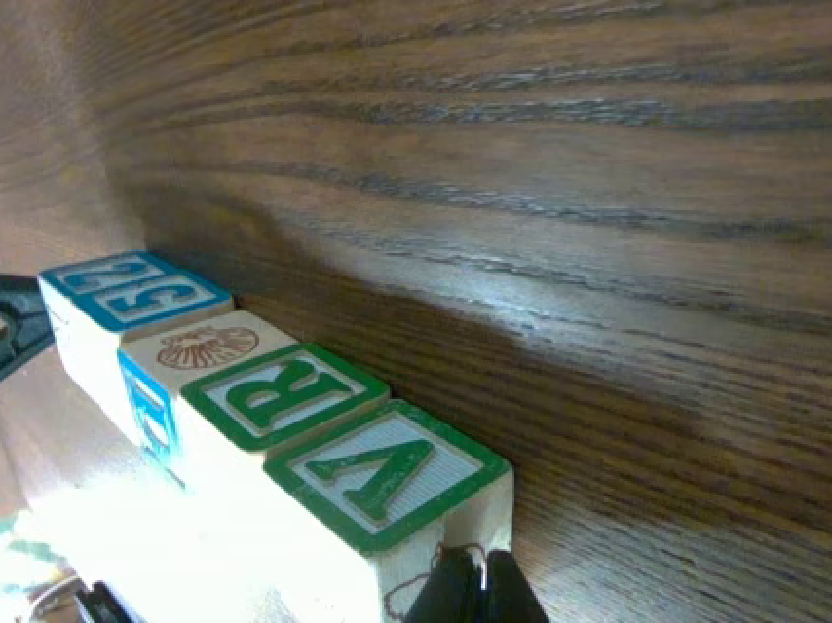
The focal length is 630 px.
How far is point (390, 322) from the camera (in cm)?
11.7
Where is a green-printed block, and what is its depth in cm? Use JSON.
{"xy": [382, 476], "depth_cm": 10.0}
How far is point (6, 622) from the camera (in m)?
2.221
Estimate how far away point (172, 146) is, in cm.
16.3
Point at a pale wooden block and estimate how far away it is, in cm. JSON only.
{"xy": [182, 353], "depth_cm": 13.4}
